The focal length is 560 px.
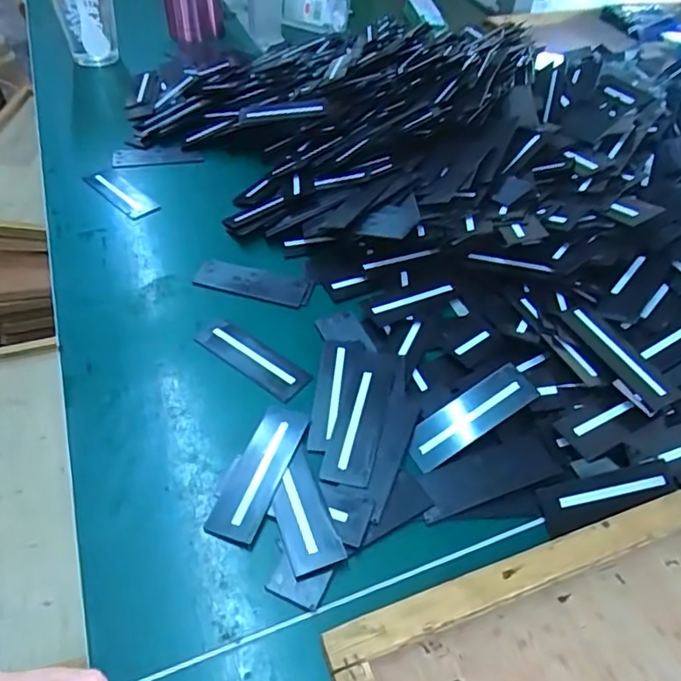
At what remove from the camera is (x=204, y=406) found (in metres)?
0.383

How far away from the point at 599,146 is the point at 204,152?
38.1 centimetres

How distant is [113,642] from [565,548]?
9.53 inches

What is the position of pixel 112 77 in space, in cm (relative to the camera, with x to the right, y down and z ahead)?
(-30.1, -34.7, 74.5)

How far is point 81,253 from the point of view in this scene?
19.09 inches

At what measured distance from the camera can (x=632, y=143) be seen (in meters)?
0.475

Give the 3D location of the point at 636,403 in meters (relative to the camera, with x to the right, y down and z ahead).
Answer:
(0.192, 0.041, 0.366)

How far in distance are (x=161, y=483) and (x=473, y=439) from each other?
0.197 meters

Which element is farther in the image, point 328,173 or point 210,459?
point 328,173

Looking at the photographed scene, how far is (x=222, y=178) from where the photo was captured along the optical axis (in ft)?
1.862

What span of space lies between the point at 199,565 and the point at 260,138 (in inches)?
16.74

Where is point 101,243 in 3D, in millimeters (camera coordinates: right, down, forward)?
(-209, -84, 493)

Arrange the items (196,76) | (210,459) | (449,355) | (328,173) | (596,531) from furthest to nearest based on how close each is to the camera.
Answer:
1. (196,76)
2. (328,173)
3. (449,355)
4. (210,459)
5. (596,531)

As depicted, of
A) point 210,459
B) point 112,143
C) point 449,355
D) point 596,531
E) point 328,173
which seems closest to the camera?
point 596,531

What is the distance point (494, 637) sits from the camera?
291 millimetres

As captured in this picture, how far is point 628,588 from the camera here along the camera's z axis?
31.0cm

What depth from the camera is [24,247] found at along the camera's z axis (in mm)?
994

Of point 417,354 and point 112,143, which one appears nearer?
point 417,354

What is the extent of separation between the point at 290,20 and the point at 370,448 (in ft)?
2.289

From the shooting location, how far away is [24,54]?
2305mm

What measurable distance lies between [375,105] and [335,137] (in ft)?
0.181

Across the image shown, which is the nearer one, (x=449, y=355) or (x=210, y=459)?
(x=210, y=459)

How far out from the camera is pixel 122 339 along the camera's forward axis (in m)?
0.424
